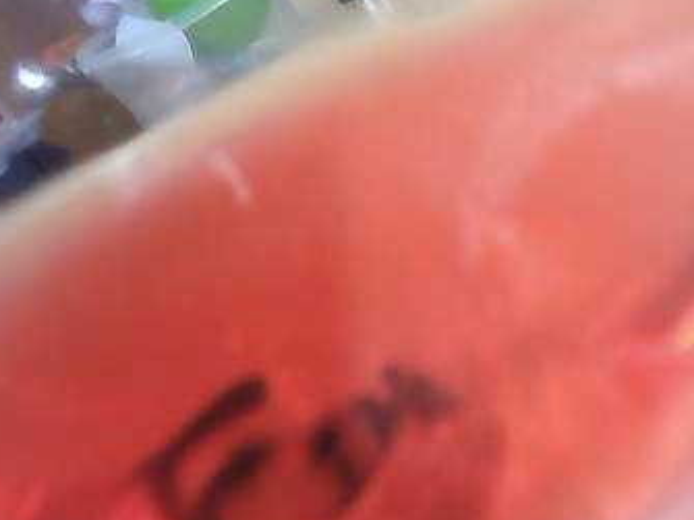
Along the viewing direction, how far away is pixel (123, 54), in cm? 73.5
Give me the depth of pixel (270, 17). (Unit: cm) 74.7
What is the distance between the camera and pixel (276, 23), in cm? 75.1
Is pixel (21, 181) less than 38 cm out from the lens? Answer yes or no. no
